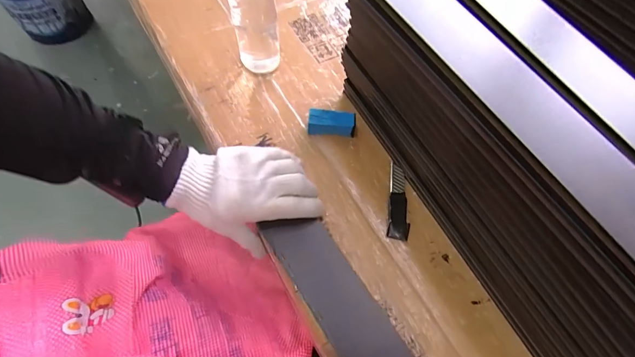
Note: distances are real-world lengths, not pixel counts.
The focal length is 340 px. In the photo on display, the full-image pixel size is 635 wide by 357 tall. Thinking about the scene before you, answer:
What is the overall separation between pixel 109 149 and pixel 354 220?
26.0 centimetres

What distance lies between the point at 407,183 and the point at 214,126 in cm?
26.2

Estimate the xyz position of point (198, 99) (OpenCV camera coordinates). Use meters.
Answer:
(-0.159, -0.106, 0.473)

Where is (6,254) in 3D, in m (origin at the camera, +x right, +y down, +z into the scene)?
(-0.318, 0.078, 0.370)

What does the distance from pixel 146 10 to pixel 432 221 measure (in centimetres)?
52.7

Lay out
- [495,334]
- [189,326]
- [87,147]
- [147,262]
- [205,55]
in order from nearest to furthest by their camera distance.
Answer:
[87,147] < [495,334] < [189,326] < [147,262] < [205,55]

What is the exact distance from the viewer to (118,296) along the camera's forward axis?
383 millimetres

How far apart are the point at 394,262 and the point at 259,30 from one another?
13.28 inches

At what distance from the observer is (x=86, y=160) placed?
12.75 inches

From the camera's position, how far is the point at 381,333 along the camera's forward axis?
2.276 ft

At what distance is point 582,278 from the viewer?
26.3 cm

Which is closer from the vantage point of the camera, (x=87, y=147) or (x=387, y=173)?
(x=87, y=147)

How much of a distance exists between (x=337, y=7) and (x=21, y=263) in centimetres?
53.9

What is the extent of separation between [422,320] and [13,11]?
5.251 ft

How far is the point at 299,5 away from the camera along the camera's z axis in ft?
1.88

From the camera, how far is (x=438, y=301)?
1.205 feet

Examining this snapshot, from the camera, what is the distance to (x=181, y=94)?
48.6 cm

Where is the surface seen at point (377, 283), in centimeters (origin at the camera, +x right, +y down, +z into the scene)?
(6.7, 11.7, 37.6)

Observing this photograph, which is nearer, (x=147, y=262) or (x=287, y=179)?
(x=287, y=179)

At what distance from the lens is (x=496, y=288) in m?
0.37

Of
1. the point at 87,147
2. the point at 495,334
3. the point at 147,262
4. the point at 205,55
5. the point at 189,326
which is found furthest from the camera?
the point at 205,55

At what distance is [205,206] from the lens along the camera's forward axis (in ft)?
1.16

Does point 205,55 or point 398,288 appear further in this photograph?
point 205,55
